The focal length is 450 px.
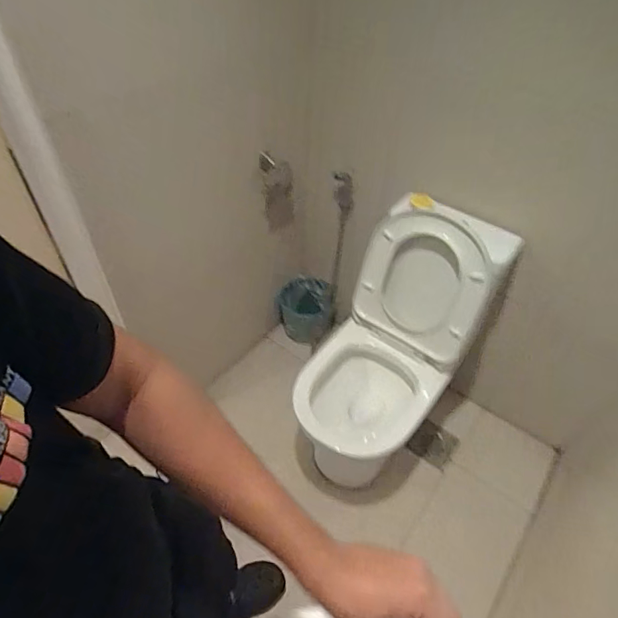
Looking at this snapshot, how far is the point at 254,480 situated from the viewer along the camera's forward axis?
1.392ft

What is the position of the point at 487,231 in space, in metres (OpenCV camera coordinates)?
(0.534, -0.233, 1.337)

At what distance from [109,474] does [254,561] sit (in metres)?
0.95

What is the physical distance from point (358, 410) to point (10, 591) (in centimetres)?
119.9

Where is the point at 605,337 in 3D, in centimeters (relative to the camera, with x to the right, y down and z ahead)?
(99.8, 9.5, 150.1)

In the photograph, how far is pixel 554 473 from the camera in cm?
164.3

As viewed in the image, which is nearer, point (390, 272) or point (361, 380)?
point (390, 272)

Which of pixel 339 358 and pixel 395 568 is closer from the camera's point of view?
pixel 395 568

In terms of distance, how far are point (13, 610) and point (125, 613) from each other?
0.11 meters

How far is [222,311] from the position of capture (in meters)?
1.56

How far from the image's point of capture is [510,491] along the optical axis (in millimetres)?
1670

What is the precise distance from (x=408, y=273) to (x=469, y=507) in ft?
3.20

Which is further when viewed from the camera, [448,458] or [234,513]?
[448,458]

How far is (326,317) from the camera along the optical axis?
195.4 centimetres

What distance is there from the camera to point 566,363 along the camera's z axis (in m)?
1.61

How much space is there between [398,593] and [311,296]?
159.9cm

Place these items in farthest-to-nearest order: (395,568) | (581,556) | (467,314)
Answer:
(581,556) > (467,314) > (395,568)

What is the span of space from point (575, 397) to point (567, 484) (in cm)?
31.3

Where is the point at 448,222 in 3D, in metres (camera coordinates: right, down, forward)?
(0.376, -0.233, 1.203)

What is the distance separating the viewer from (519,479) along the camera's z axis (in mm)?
1675

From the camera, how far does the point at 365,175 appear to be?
149.3cm

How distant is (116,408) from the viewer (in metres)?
0.42

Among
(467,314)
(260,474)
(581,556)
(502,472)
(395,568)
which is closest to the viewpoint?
(395,568)
